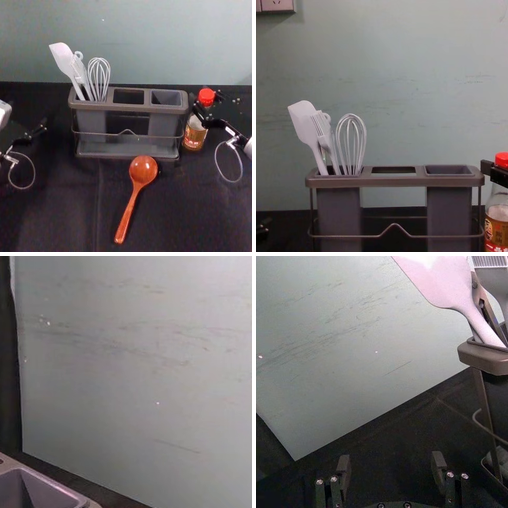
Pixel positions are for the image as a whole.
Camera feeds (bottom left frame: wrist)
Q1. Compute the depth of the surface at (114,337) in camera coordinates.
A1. The camera is 0.780 metres from the surface at (114,337).

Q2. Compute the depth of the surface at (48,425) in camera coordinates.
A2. The camera is 0.946 metres from the surface at (48,425).

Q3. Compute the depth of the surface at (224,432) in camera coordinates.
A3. The camera is 0.701 metres from the surface at (224,432).

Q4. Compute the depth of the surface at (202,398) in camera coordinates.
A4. The camera is 0.708 metres from the surface at (202,398).

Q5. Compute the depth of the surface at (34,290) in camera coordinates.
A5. The camera is 0.869 metres from the surface at (34,290).

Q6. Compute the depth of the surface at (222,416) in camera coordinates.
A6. The camera is 0.694 metres from the surface at (222,416).

